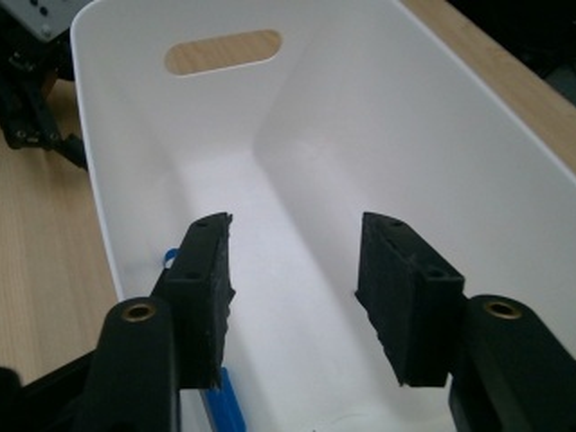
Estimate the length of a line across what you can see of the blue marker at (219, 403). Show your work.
Actual size ≈ 1.8 cm
Edge pixels: (207, 408), (236, 398)
Apparent size = sqrt((236 - 207)^2 + (408 - 398)^2) = 31 px
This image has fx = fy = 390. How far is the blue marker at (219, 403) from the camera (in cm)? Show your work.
Distance from the camera = focal length * actual size / apparent size = 390 * 1.8 / 31 = 22.6 cm
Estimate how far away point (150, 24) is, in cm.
22.7
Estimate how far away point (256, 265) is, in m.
0.288
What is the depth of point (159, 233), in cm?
28.8
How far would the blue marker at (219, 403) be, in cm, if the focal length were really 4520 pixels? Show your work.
Distance from the camera = focal length * actual size / apparent size = 4520 * 1.8 / 31 = 262.5 cm
